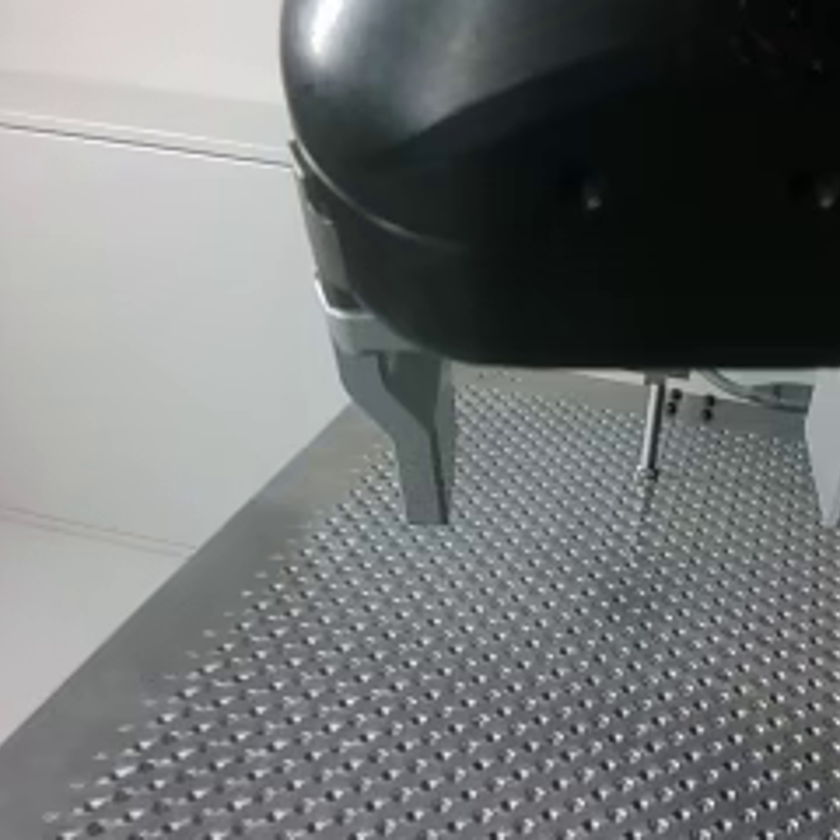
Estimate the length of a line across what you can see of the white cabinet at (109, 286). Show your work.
Physical size ~ 76.8 cm
Endpoints: (65, 78), (166, 550)
Apparent size = sqrt((166 - 65)**2 + (550 - 78)**2) = 483 px
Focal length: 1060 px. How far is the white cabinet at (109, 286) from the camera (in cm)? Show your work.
Distance = focal length * physical size / apparent size = 1060 * 76.8 / 483 = 168.5 cm
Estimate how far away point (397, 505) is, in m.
0.73
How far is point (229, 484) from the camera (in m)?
1.72
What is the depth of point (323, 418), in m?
1.61
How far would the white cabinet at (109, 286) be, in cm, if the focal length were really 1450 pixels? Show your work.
Distance = focal length * physical size / apparent size = 1450 * 76.8 / 483 = 230.6 cm
